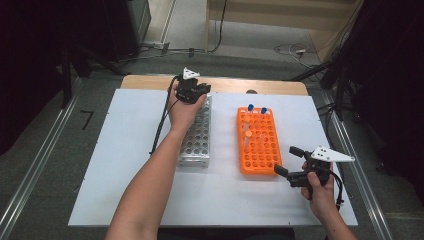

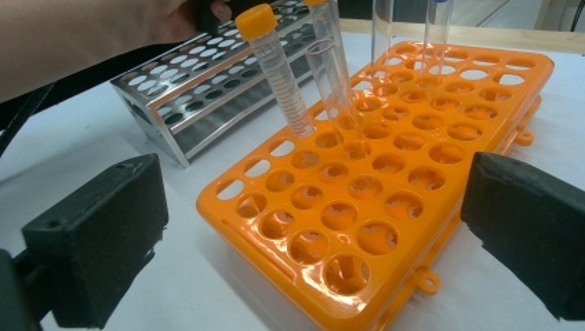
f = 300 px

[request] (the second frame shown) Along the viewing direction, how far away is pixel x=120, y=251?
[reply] 0.068 meters.
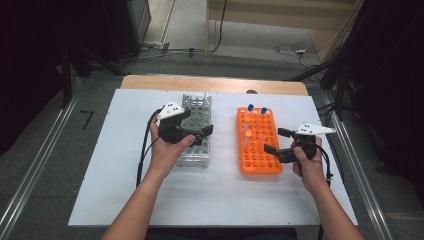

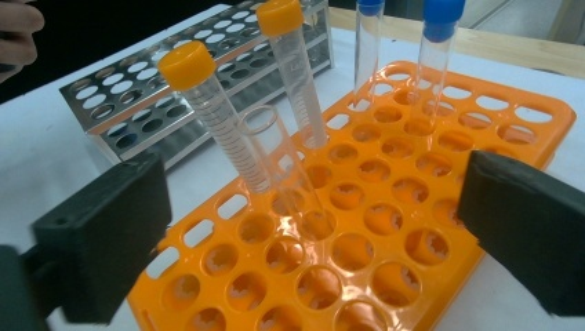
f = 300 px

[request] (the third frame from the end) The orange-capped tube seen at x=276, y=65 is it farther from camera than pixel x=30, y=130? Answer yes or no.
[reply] No.
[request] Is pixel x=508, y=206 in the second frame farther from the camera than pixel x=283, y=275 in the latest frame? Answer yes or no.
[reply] No.
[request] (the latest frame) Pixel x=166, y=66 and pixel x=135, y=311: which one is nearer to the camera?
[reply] Pixel x=166, y=66.
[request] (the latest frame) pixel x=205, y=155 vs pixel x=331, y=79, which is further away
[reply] Pixel x=331, y=79.
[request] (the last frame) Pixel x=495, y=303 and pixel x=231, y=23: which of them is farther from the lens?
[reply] Pixel x=231, y=23.
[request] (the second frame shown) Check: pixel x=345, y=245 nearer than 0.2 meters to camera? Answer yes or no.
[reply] Yes.
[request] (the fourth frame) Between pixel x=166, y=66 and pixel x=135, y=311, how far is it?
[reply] 0.109 meters.
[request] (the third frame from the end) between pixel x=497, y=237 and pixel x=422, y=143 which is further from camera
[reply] Pixel x=422, y=143.
